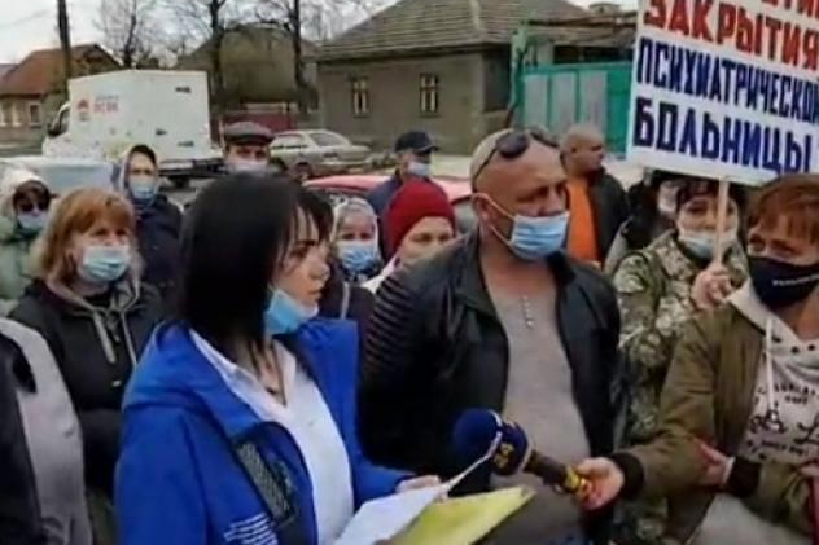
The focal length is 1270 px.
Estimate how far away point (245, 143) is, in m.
7.13
